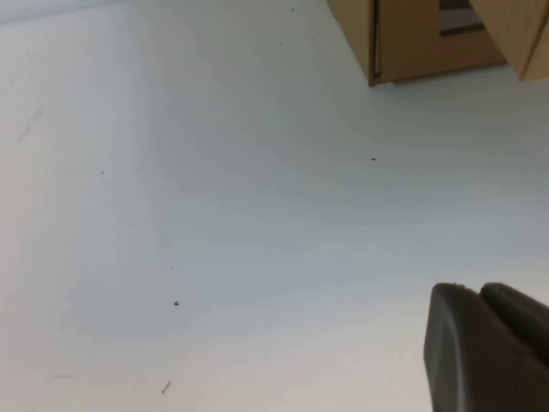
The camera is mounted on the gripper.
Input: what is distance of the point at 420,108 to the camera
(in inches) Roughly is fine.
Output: About 16in.
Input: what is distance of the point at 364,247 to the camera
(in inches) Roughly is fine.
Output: About 12in.
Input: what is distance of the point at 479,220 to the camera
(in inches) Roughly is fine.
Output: About 12in.
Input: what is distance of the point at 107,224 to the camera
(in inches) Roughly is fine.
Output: About 14in.
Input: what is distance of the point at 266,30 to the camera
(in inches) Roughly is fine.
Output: About 22in.
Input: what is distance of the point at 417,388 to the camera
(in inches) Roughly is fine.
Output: About 9in.
